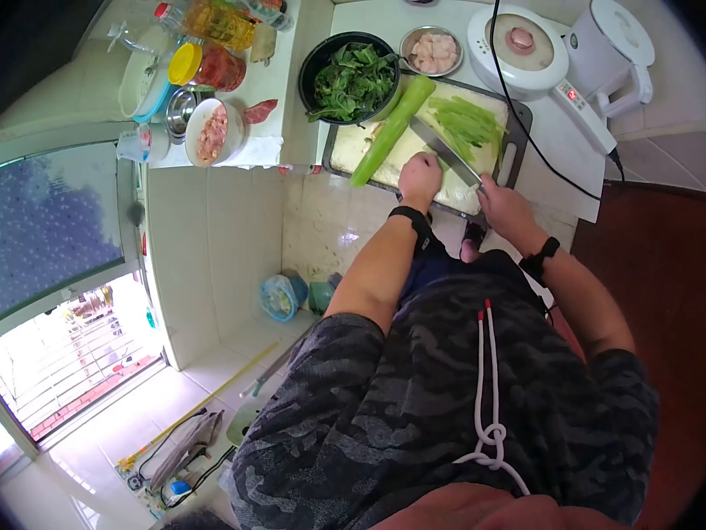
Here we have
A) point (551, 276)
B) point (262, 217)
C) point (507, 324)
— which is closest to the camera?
point (507, 324)

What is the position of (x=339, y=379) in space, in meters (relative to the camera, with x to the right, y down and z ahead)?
(-0.012, 0.108, 0.238)

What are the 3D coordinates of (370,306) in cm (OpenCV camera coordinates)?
(2.2, 5.1, 32.9)

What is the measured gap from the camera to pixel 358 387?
235 mm

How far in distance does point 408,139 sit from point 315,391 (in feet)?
1.695

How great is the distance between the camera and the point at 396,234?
0.401 m

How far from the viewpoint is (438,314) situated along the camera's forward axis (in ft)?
1.118

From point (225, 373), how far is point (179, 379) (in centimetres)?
27.2

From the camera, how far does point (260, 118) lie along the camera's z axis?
46.9 cm

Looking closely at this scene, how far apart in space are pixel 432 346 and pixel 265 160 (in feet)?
1.512

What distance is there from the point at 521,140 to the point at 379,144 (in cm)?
30.4

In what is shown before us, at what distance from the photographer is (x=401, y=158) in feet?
1.768

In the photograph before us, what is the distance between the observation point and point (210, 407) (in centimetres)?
86.9

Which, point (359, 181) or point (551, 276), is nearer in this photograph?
point (551, 276)

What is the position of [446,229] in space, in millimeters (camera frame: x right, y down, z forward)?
(444, -170, 1228)

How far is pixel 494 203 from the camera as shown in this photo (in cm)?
41.1

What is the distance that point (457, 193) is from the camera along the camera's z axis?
51.7cm

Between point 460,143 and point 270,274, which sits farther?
point 270,274

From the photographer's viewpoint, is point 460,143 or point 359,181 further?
point 359,181

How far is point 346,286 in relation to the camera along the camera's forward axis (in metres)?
0.349

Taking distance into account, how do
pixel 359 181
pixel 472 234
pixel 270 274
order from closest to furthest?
pixel 359 181, pixel 472 234, pixel 270 274

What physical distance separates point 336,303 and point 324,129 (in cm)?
44.5

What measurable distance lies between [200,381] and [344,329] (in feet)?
3.952
